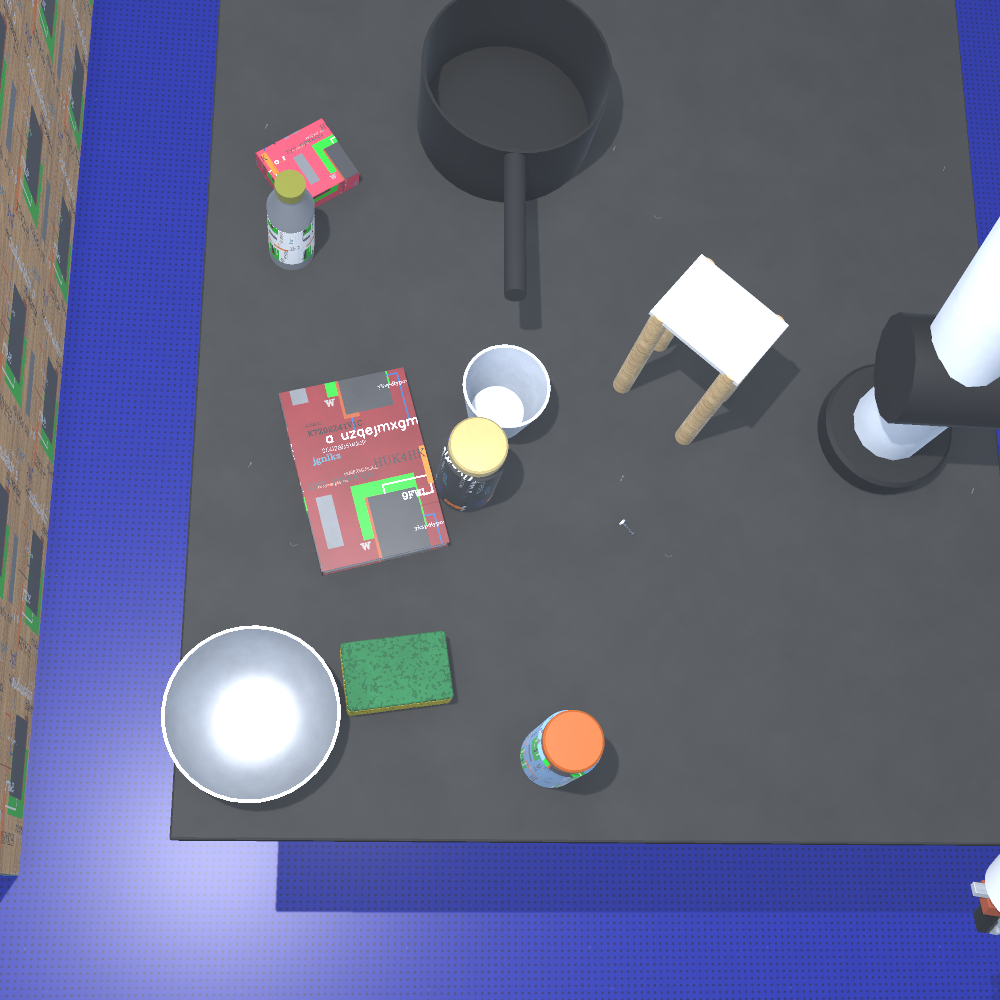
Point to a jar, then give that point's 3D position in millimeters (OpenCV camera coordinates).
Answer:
(471, 463), at (-27, -34, 1394)

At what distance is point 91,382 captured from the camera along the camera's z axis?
7.983ft

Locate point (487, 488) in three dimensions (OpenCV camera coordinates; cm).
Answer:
(-1.2, -1.1, 144.5)

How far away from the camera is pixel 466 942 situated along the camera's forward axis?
226.8 cm

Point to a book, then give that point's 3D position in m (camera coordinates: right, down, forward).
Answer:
(363,471), at (-0.138, -0.029, 1.497)

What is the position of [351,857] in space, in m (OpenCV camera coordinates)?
(-0.228, 0.549, 2.281)

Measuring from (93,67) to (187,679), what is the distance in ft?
5.104

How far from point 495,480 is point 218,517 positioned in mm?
284

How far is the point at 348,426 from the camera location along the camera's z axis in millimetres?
1508

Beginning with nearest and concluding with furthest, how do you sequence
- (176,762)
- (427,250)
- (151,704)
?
(176,762)
(427,250)
(151,704)

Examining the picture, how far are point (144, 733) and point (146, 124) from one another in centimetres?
104.9

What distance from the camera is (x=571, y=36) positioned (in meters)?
1.606

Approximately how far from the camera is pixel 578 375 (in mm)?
1574

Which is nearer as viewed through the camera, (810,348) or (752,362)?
(752,362)

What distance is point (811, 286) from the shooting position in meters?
1.637

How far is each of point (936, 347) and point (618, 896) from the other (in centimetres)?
123.7

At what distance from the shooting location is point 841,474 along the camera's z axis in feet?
5.154

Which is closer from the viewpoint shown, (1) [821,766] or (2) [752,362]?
(2) [752,362]

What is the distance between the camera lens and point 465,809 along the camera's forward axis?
4.716 feet
